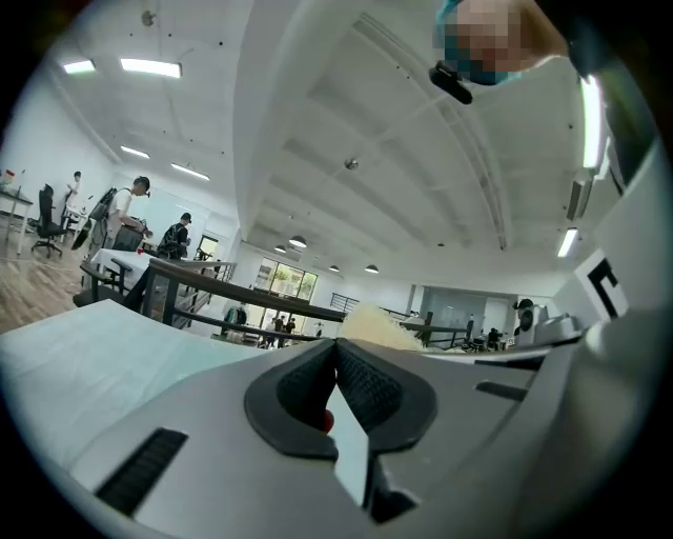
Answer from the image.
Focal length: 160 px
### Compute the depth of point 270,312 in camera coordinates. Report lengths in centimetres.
Around 773.2 centimetres.

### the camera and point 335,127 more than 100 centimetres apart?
Yes.

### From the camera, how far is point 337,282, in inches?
Around 305.1 inches.

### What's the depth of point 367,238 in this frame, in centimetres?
Around 607.6 centimetres.

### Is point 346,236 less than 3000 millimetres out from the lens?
No.

